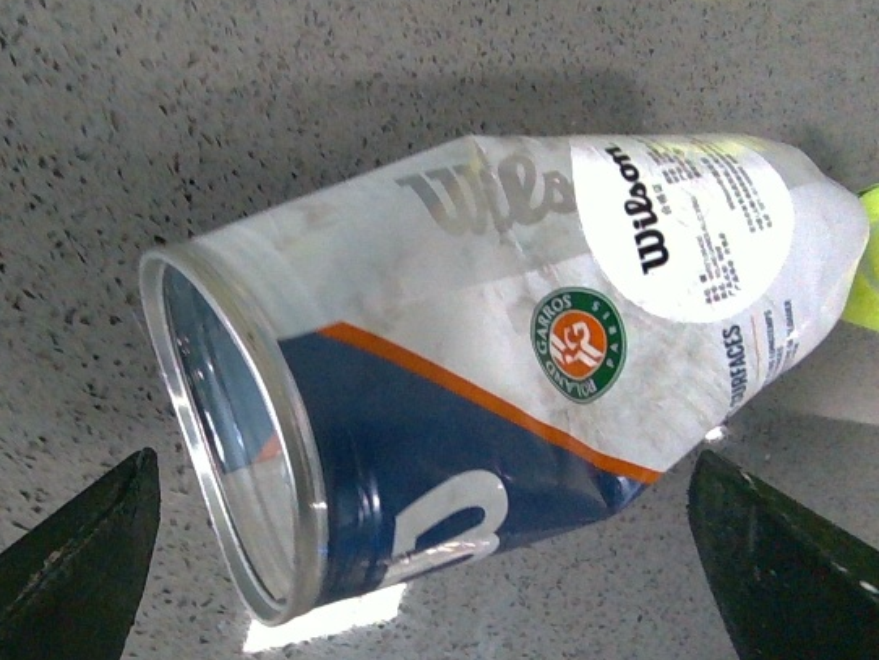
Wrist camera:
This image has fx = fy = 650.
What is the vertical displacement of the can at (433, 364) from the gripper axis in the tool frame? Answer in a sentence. From the hand camera's perspective, the can is offset from the gripper centerline by 0.7 cm up.
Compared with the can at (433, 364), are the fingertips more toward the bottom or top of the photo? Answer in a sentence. The fingertips are nearer the bottom of the photo than the can at (433, 364).
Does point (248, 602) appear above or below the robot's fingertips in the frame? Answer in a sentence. Point (248, 602) appears below the robot's fingertips in the frame.
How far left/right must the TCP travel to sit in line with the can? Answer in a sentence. Laterally, the can lies away from the gripper tips by 0.5 cm to the right.
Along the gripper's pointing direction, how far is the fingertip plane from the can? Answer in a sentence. Only counting the approach direction, the can is forward of the fingertip plane by 2.2 cm.
